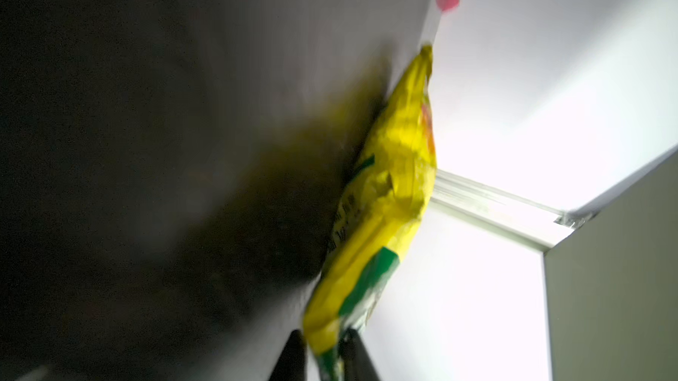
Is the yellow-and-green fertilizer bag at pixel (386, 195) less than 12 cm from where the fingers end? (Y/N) Y
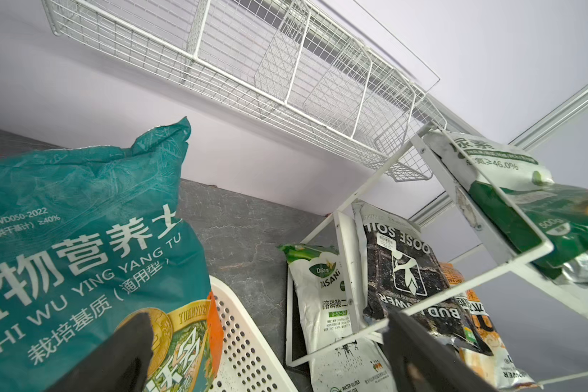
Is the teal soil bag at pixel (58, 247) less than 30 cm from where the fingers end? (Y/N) Y
